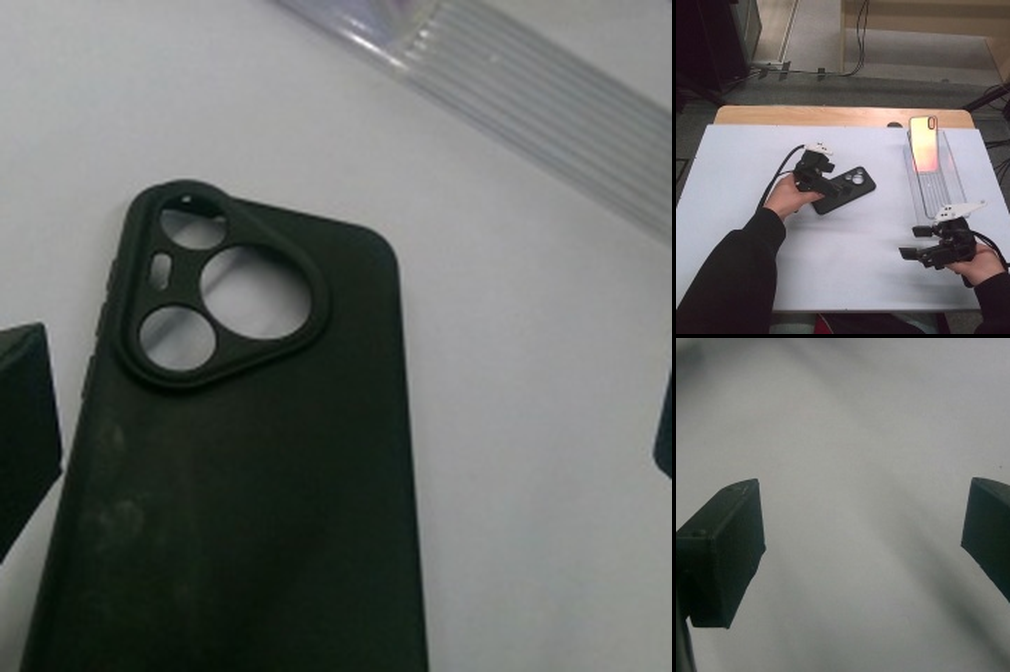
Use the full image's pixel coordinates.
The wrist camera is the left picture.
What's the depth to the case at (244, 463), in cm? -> About 13.2 centimeters from the camera.
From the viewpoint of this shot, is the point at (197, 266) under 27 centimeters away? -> yep
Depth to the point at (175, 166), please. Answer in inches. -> 7.2 inches or so.
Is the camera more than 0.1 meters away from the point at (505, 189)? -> yep
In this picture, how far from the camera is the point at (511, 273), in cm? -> I'd say 20.7 centimeters.
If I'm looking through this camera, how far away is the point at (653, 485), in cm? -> Estimated at 18.0 centimeters.
